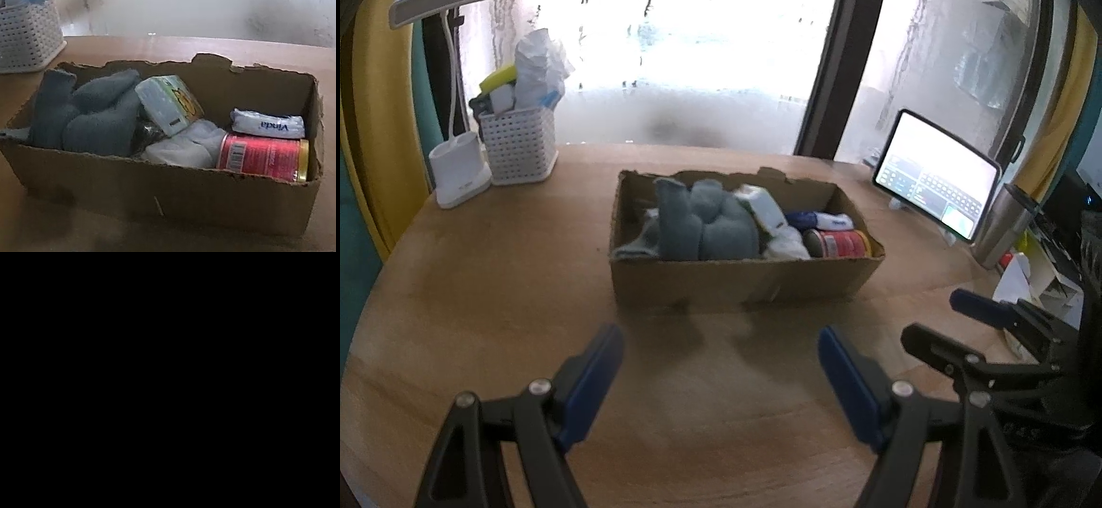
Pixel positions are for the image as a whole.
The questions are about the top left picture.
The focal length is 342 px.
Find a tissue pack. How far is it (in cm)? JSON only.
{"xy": [267, 124], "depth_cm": 23.9}
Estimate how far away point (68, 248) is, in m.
0.24
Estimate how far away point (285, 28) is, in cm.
52.2
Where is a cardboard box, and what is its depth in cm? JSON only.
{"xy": [163, 183], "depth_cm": 22.4}
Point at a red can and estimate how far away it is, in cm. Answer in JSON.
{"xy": [263, 158], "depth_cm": 22.2}
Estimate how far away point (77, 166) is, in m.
0.23
